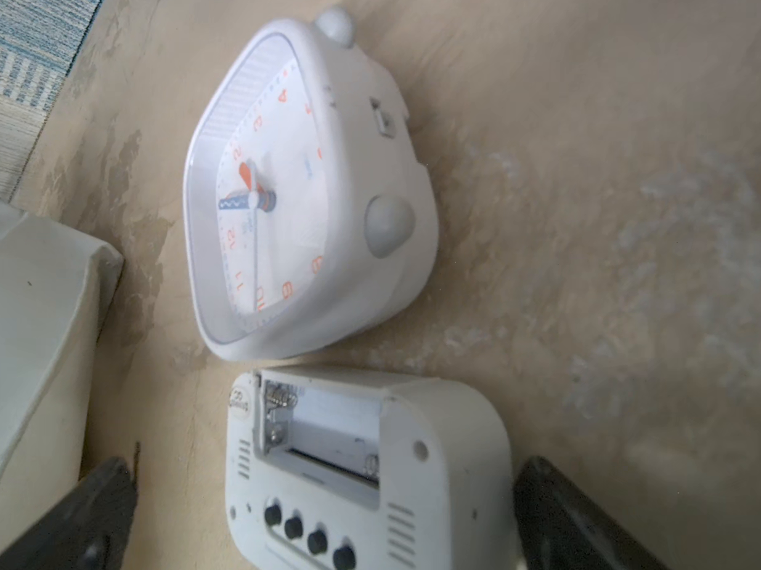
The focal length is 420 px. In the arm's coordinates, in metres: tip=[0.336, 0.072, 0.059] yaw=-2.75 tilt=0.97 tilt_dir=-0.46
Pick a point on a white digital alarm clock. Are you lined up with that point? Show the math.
White digital alarm clock: pixel (369, 493)
Going straight down, the gripper lands at: (378, 469)
Offset right in the image ≈ -0.002 m
Offset up in the image ≈ -0.006 m
Image right, in the arm's axes = (cos(yaw), sin(yaw)) = (cos(-2.75), sin(-2.75)) = (-0.924, -0.382)
Image up, in the arm's axes = (-sin(yaw), cos(yaw)) = (0.382, -0.924)
Move = offset right · image right + offset up · image up = -0.002 · (-0.924, -0.382) + (-0.006) · (0.382, -0.924) = (0.000, 0.006) m
New position = tip + move = (0.336, 0.072) + (0.000, 0.006) = (0.336, 0.078) m
Length of the move = √(0.000² + 0.006²) = 0.006 m
Lined up (within 0.02 m)? 0.006 < 0.02, so yes
